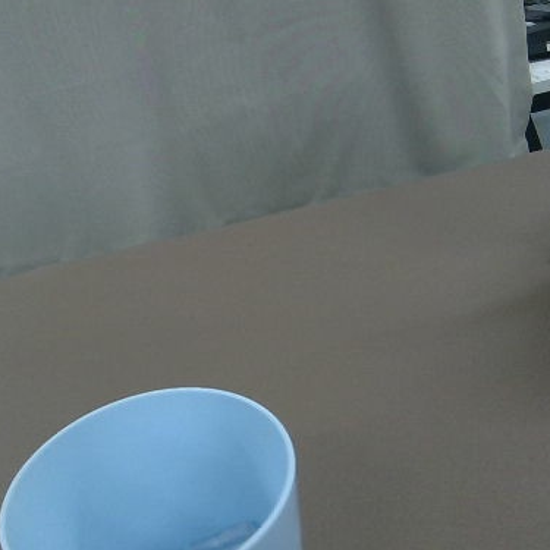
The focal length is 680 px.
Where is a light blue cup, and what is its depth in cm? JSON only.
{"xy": [169, 483], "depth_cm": 21.3}
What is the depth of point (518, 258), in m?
0.39
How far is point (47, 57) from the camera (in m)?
1.05
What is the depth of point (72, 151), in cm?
110.7
